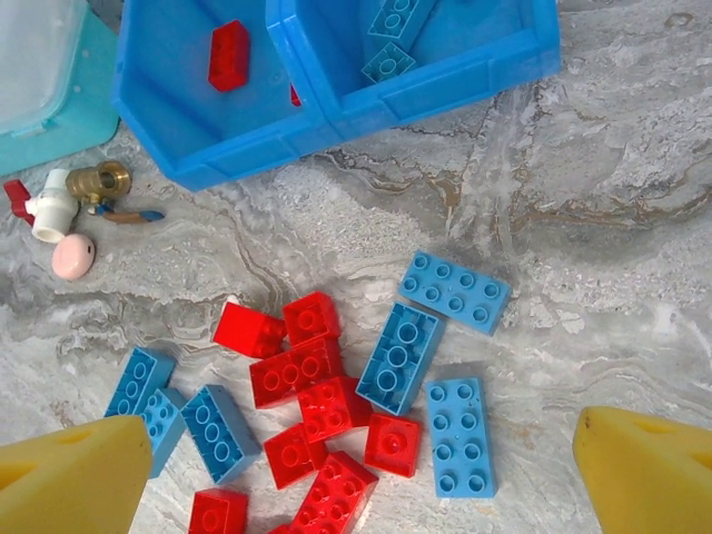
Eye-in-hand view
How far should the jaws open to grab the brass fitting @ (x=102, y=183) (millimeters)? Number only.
37
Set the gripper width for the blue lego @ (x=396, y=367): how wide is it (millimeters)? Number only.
35
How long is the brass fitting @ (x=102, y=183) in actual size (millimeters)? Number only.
66
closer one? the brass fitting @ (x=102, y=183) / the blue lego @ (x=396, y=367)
blue lego
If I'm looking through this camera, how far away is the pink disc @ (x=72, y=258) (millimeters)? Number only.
444
